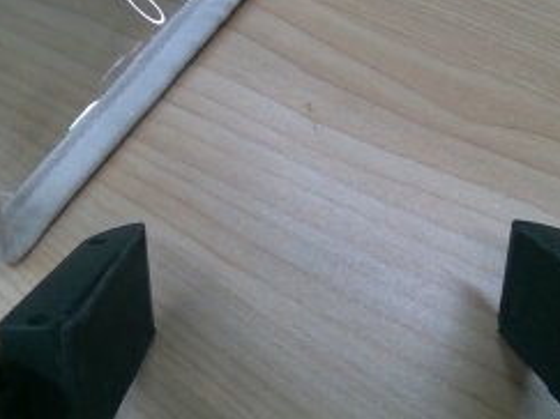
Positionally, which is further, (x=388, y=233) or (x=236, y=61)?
(x=236, y=61)

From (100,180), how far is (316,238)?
2.22 inches

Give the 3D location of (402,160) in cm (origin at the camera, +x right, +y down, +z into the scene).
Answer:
(3.1, -1.3, 12.9)

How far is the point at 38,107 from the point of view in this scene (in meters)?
0.137

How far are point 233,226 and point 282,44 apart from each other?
0.202 feet

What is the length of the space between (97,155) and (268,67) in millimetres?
54

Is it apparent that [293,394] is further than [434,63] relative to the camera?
No

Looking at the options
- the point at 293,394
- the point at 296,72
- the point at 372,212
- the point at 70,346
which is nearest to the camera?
the point at 70,346

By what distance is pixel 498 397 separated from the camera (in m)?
0.101

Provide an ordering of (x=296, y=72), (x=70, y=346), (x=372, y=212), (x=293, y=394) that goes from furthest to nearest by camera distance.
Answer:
(x=296, y=72) > (x=372, y=212) > (x=293, y=394) > (x=70, y=346)

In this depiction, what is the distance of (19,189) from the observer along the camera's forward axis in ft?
0.394

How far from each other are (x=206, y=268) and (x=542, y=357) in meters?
0.070

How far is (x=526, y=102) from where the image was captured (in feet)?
0.454

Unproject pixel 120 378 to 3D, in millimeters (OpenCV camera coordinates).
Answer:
(-25, 26, 77)

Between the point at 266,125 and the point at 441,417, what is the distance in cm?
8.2

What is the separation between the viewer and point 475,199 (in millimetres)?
123

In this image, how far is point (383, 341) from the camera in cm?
10.7

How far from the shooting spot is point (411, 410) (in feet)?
0.328

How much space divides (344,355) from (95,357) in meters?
0.054

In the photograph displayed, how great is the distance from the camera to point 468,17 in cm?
15.5

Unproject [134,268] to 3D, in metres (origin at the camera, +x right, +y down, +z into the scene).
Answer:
(-0.024, 0.010, 0.084)

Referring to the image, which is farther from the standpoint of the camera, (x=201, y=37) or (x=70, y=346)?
(x=201, y=37)

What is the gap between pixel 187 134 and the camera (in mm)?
133
